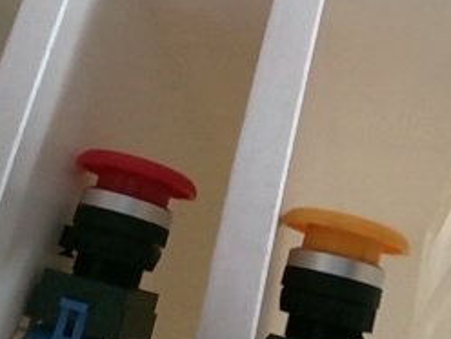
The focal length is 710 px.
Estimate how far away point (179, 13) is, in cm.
24.1
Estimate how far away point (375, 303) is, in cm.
19.7
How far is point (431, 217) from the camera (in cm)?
36.6
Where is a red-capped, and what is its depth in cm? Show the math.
Pixel: (142, 179)
Endpoints: (79, 160), (196, 195)
Apparent size = √((196 − 79)² + (195 − 160)²) = 122 px
Physical size ≈ 3.7 cm
Distance from the camera = focal length × physical size ÷ apparent size = 710 × 3.7 ÷ 122 = 21.5 cm
